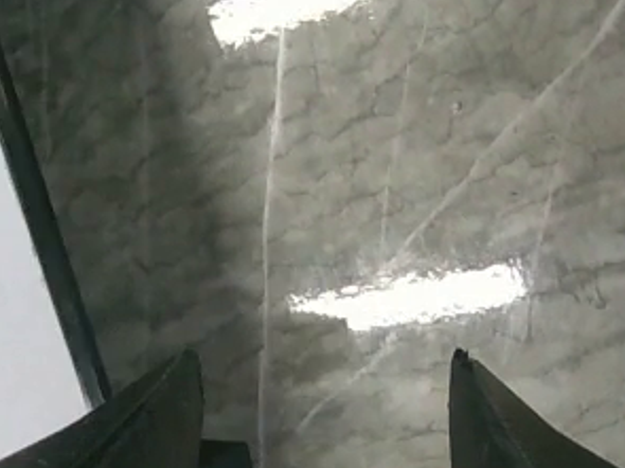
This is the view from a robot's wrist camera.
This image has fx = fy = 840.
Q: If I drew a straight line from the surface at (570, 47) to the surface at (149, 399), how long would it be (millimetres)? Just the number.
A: 132
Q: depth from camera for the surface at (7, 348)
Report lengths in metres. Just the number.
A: 0.20
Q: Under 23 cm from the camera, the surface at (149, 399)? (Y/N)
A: Y
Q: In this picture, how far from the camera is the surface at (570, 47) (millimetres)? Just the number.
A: 196
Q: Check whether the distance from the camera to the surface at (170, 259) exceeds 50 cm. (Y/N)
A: N
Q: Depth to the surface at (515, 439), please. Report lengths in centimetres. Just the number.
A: 10
